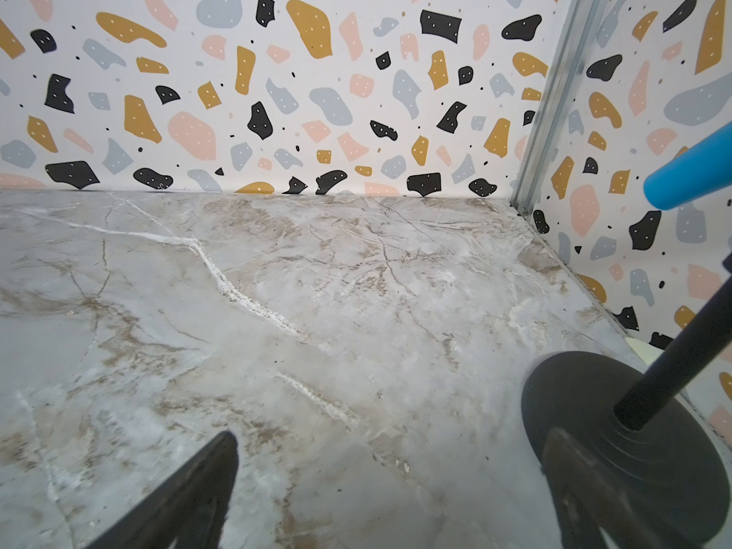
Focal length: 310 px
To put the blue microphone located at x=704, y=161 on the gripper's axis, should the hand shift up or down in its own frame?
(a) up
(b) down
a

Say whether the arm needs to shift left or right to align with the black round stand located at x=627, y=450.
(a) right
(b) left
a

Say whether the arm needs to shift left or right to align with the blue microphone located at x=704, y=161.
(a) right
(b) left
a

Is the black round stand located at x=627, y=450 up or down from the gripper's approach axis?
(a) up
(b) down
b

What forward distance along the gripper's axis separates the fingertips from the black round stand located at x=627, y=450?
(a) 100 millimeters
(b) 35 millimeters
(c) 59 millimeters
c

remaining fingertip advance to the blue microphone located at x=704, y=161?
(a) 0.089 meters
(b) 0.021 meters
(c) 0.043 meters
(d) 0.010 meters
a

